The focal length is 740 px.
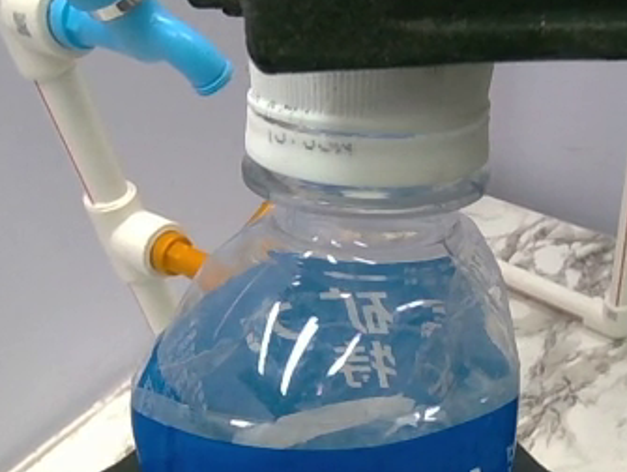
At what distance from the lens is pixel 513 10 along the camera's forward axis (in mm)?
74

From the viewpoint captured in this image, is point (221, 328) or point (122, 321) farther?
point (122, 321)

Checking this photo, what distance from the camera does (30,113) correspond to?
65.6cm

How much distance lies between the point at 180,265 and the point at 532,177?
0.635 m

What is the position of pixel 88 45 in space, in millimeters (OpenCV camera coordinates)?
(-108, -91, 380)

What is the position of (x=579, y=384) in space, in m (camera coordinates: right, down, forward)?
(0.264, 0.147, 0.698)

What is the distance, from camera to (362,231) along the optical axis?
9.4 cm

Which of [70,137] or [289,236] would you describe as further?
[70,137]

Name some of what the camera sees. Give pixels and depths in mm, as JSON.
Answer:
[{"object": "orange fitting", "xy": [165, 255], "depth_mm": 468}]

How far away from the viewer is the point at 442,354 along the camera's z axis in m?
0.091

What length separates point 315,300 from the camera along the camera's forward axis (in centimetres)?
9.2

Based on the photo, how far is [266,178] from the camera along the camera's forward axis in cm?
9.4

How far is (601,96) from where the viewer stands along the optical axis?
0.841 m

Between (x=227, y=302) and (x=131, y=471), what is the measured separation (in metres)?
0.031

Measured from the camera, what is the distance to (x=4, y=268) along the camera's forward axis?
0.678m

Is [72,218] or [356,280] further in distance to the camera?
[72,218]

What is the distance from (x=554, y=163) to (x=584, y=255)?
14.3 cm

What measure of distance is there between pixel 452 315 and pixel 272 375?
0.081 feet
